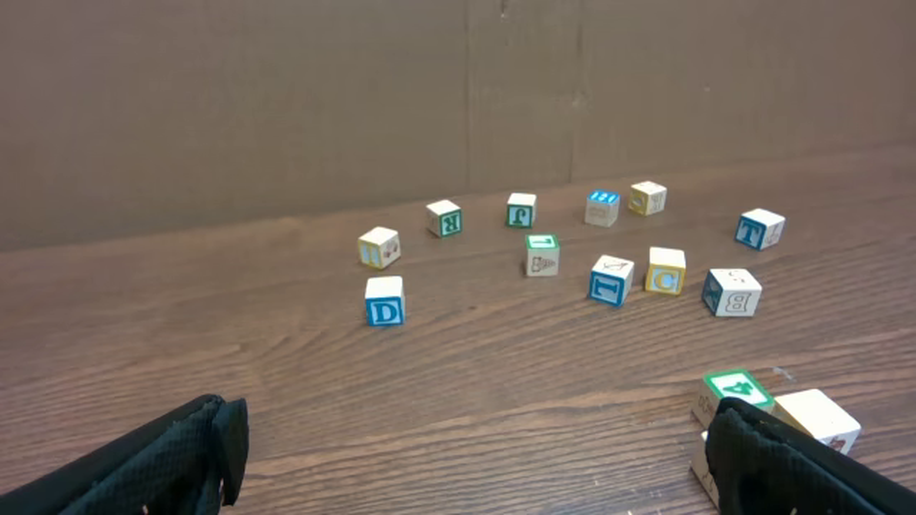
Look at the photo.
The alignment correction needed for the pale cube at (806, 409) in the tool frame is 197 mm right and 120 mm down.
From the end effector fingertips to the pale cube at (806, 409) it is 264 mm.
